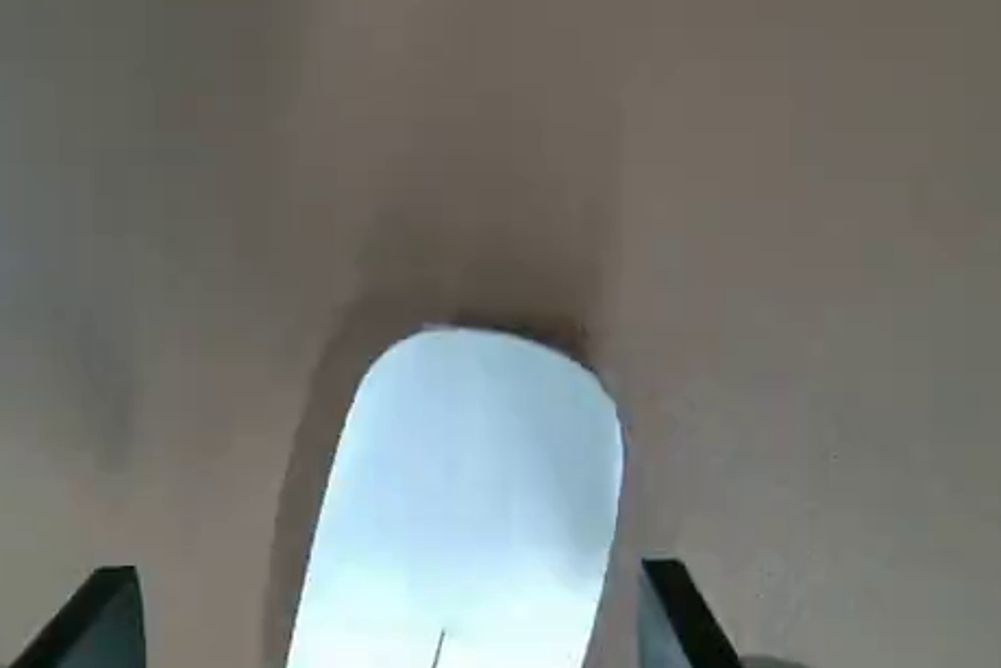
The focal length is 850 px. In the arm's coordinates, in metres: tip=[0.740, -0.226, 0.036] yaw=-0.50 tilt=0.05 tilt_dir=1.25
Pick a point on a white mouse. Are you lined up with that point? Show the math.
White mouse: pixel (449, 551)
Where the gripper would land: (400, 556)
Error right in the image ≈ 0.008 m
Error up in the image ≈ 0.001 m
Image right, in the arm's axes = (cos(yaw), sin(yaw)) = (cos(-0.50), sin(-0.50)) = (0.878, -0.479)
Image up, in the arm's axes = (-sin(yaw), cos(yaw)) = (0.479, 0.878)
Move = error right × image right + error up × image up = 0.008 × (0.878, -0.479) + 0.001 × (0.479, 0.878) = (0.008, -0.003) m
Target = tip + move = (0.740, -0.226) + (0.008, -0.003) = (0.748, -0.229) m
Length of the move = √(0.008² + (-0.003)²) = 0.009 m
Lined up (within 0.02 m)? 0.009 < 0.02, so yes
